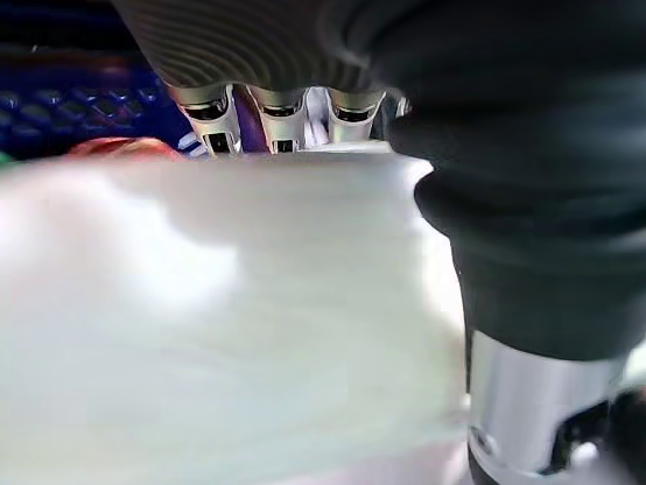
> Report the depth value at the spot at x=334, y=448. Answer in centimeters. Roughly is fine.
10 centimeters.
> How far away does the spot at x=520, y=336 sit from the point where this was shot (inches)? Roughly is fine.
3 inches.
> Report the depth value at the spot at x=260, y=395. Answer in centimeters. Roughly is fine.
10 centimeters.
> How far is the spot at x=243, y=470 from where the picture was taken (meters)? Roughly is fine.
0.10 meters.
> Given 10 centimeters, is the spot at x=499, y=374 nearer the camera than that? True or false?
True.
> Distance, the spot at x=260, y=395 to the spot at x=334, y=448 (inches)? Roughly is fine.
1 inch.
